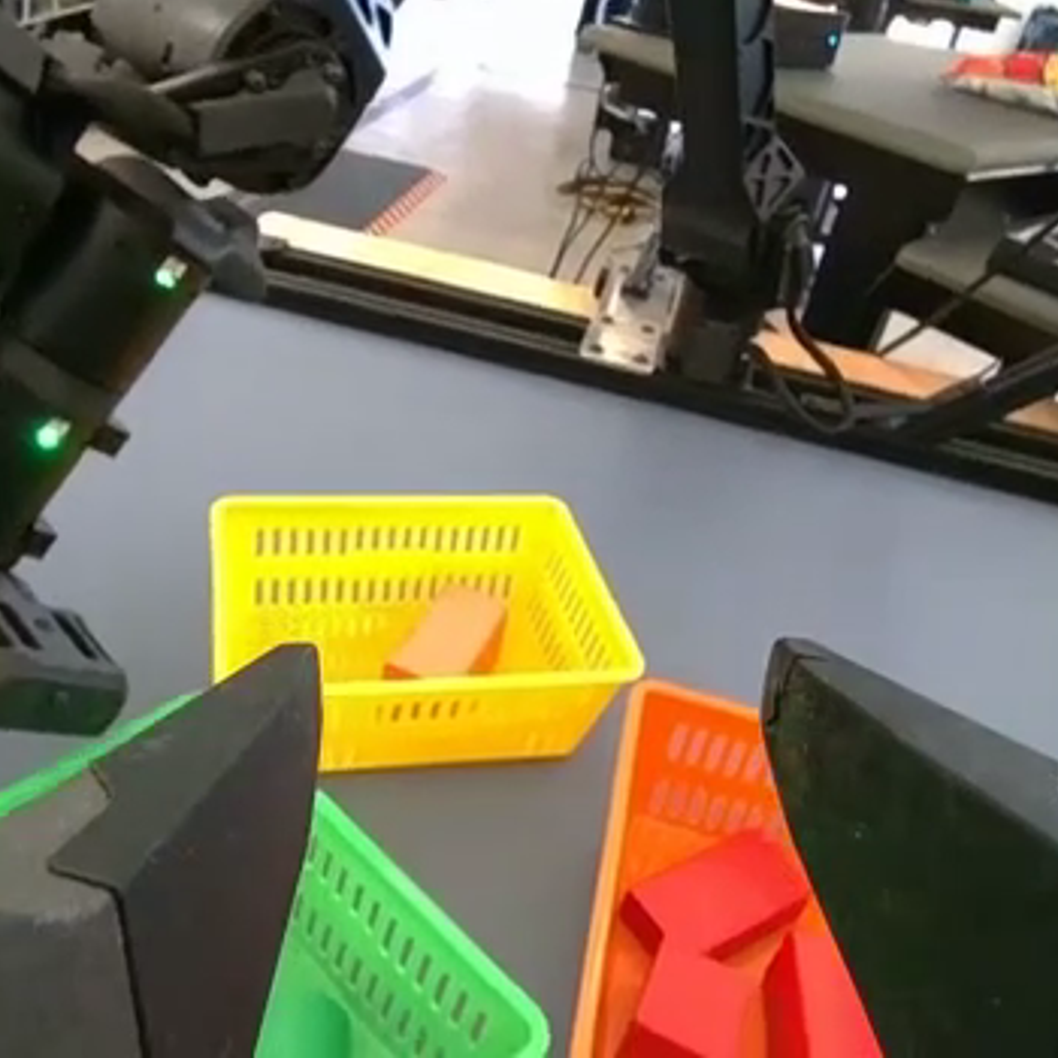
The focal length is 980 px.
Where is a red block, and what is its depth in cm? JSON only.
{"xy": [730, 893], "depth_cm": 32.8}
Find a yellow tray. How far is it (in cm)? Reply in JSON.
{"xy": [334, 563], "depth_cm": 42.8}
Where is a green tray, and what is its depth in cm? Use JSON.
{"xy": [388, 993], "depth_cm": 28.5}
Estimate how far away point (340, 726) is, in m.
0.350
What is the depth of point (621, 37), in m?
1.002
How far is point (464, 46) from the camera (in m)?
5.238
